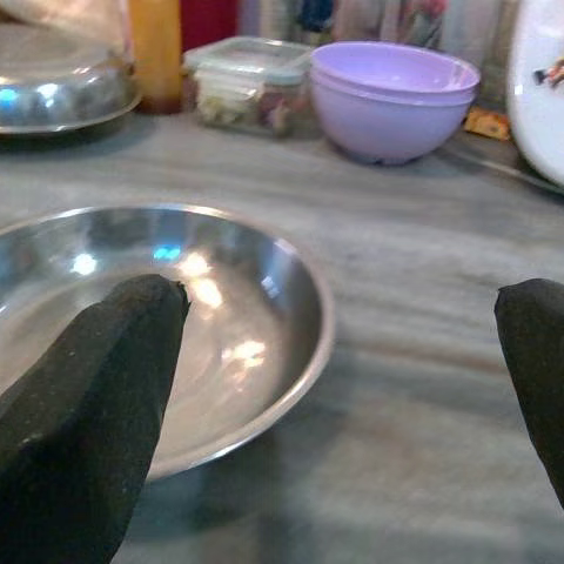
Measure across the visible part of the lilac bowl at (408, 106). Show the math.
True size ≈ 12.6 cm
Edges: (310, 90), (465, 116)
Apparent size = √((465 - 310)² + (116 - 90)²) = 157 px
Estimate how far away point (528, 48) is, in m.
0.37
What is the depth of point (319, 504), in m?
0.15
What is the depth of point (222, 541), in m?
0.14
